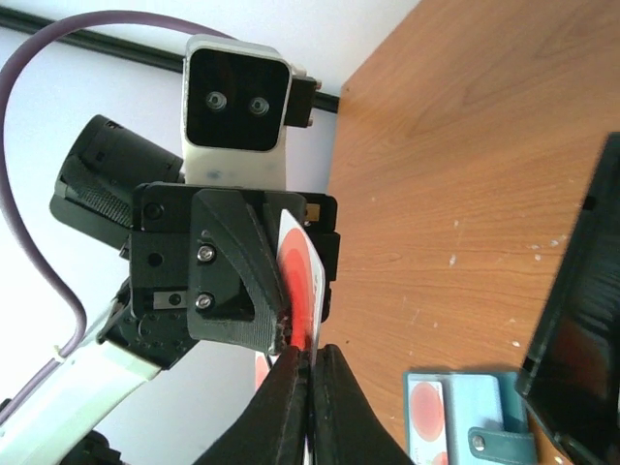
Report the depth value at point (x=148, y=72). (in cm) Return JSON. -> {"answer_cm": 79.1}
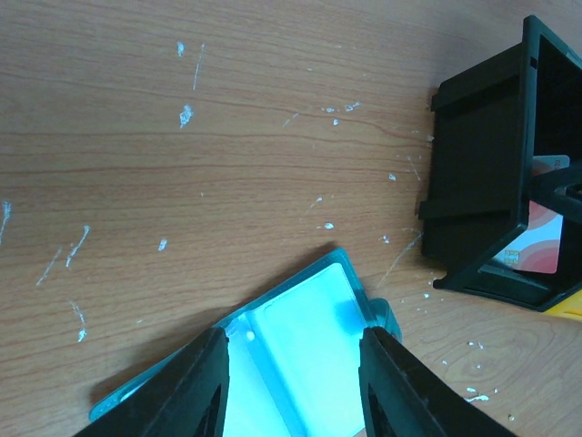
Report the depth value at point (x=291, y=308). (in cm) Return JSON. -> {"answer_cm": 19.9}
